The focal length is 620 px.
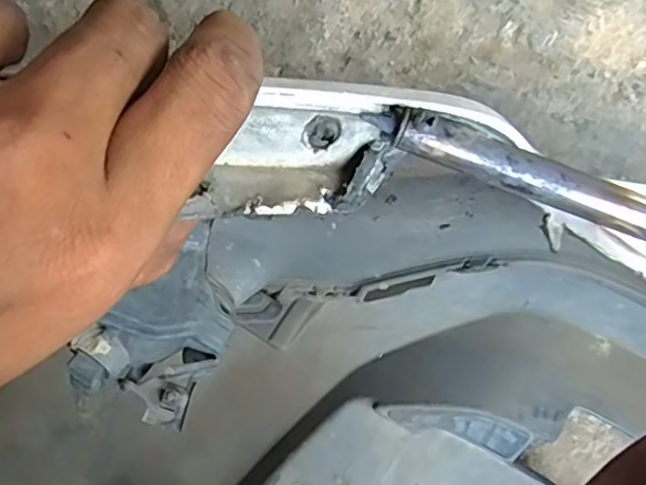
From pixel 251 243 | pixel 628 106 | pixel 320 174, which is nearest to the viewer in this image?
pixel 320 174

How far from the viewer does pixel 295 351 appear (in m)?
0.556

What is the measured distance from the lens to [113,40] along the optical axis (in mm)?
119

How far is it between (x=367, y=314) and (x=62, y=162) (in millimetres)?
462

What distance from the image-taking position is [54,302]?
0.341 feet

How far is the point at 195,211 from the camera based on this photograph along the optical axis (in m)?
0.149

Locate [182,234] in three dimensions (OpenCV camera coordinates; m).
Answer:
(-0.035, -0.002, 0.151)

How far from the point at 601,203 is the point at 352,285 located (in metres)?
0.371

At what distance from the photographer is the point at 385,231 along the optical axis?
18.67 inches

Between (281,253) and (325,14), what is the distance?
0.307 m

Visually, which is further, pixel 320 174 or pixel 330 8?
pixel 330 8

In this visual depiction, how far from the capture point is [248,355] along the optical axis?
0.551m

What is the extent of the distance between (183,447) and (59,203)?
0.487 meters

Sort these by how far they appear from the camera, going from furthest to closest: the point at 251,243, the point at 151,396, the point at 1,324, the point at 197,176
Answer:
the point at 251,243
the point at 151,396
the point at 197,176
the point at 1,324

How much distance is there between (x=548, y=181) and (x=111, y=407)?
0.470m

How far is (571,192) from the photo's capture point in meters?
0.160

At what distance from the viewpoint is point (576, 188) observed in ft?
0.522

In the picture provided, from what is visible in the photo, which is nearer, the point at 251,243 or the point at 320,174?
the point at 320,174

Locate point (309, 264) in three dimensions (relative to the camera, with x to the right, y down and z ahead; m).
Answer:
(-0.011, 0.017, 0.478)

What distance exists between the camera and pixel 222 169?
15.8 cm

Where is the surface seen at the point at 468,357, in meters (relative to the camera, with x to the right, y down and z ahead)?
(0.120, 0.096, 0.535)

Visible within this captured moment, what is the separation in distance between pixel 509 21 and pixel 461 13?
0.047m
